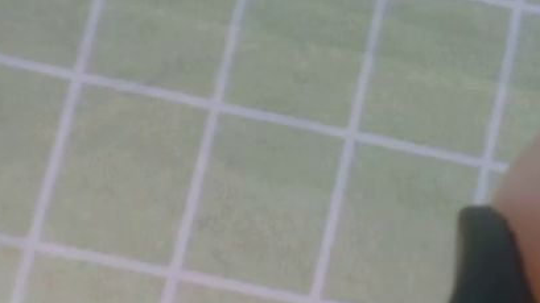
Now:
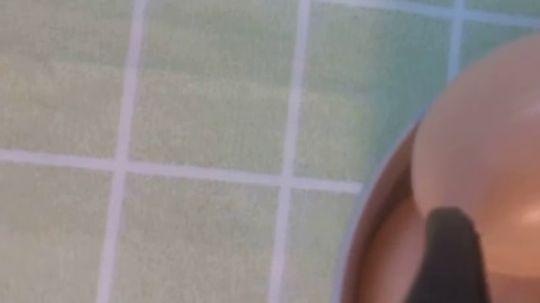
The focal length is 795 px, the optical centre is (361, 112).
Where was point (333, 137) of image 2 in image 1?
[531, 131]
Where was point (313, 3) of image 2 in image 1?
[524, 13]
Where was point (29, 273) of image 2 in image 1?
[272, 213]
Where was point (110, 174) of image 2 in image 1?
[342, 140]
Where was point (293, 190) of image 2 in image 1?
[491, 171]
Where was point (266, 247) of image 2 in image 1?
hidden
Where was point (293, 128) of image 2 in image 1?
[497, 119]
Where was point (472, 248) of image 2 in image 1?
on the gripper
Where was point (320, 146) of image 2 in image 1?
[519, 137]
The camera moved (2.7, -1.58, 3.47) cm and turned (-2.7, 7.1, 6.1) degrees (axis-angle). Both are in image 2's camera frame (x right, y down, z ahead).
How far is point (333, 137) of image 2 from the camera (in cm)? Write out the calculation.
Same point in image 1: (531, 131)
Lens distortion: small
With the camera's turn undone = (531, 131) rotated by (2.7, -7.1, -6.1) degrees = (429, 81)
Parallax in x = 429 - 333 = 96 px
Pixels from centre = 429 - 361 = 68 px
Depth = (focal length * move right - pixels from centre * move ahead) / parallax = (795 * 2.7 - 68 * 3.47) / 96 = (2146.5 - 235.96) / 96 = 1910.54 / 96 = 19.9 cm
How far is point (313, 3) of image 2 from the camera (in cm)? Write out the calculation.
Same point in image 1: (524, 13)
Lens distortion: small
With the camera's turn undone = (524, 13) rotated by (2.7, -7.1, -6.1) degrees = (411, -35)
Parallax in x = 411 - 313 = 98 px
Pixels from centre = 411 - 361 = 50 px
Depth = (focal length * move right - pixels from centre * move ahead) / parallax = (795 * 2.7 - 50 * 3.47) / 98 = (2146.5 - 173.5) / 98 = 1973 / 98 = 20.1 cm
